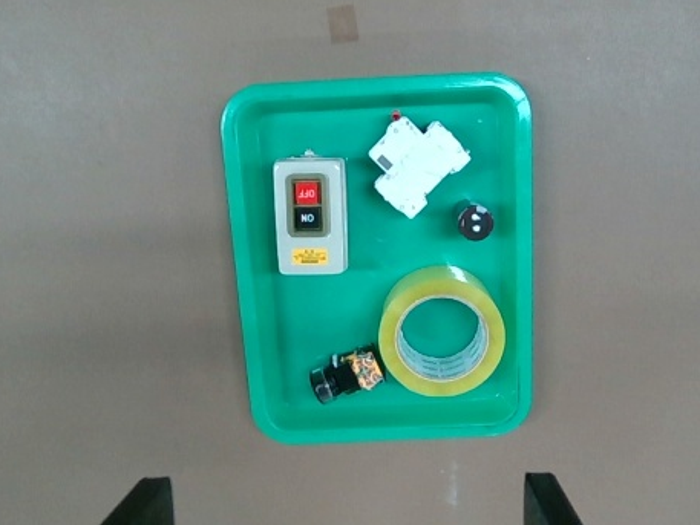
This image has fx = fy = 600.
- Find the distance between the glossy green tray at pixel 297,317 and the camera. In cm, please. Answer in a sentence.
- The glossy green tray sits 56.5 cm from the camera.
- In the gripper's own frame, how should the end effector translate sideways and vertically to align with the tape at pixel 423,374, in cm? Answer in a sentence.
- The sideways and vertical offset from the gripper's axis to the tape at pixel 423,374 is 4.1 cm to the right and 7.1 cm down.
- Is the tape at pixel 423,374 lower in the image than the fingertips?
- No.
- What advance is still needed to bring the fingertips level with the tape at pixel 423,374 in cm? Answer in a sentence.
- Along where the gripper points, the separation between its tips and the tape at pixel 423,374 is 36.7 cm.
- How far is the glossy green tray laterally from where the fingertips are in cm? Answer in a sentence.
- With respect to the gripper tips, the lateral displacement of the glossy green tray is 7.7 cm to the left.
